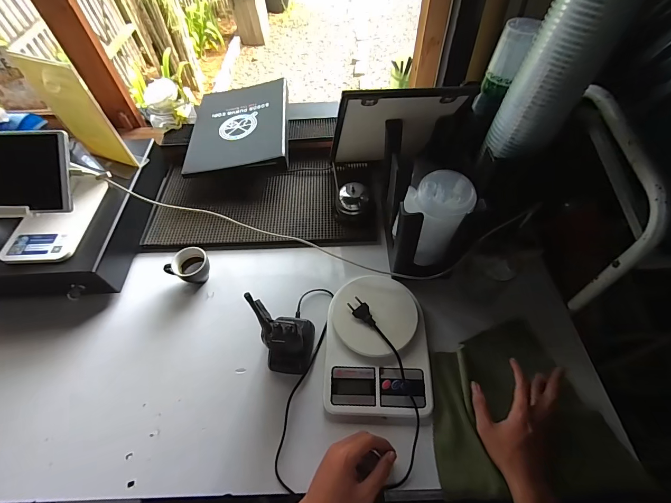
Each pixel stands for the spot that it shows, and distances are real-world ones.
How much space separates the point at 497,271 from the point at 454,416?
0.799 ft

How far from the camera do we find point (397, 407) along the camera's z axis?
0.483 m

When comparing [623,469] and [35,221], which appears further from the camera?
[35,221]

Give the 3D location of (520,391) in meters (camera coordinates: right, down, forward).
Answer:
(0.261, 0.198, 0.455)

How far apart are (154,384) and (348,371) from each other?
0.317 metres

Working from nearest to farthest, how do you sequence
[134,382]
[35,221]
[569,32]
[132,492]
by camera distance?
[569,32] → [132,492] → [134,382] → [35,221]

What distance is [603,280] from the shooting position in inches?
19.73

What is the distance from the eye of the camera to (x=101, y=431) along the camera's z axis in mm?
487

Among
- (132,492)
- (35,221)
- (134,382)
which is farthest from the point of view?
(35,221)

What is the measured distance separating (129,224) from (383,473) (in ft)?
2.077

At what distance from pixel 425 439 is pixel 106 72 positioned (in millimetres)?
1000

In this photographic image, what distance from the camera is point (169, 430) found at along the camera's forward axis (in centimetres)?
48.8

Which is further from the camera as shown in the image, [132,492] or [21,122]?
[21,122]

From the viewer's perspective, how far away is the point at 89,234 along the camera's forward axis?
0.595m

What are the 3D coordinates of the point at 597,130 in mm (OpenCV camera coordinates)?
(453, -210, 558)

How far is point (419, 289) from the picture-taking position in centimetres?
58.4

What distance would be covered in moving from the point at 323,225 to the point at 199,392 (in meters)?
0.397

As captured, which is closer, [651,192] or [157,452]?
[651,192]

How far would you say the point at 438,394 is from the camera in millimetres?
500

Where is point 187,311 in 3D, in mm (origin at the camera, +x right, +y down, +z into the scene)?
(-275, 111, 597)

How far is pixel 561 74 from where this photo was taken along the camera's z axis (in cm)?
40.4

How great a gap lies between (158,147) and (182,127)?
89 mm

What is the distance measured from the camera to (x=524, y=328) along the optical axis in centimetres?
56.0
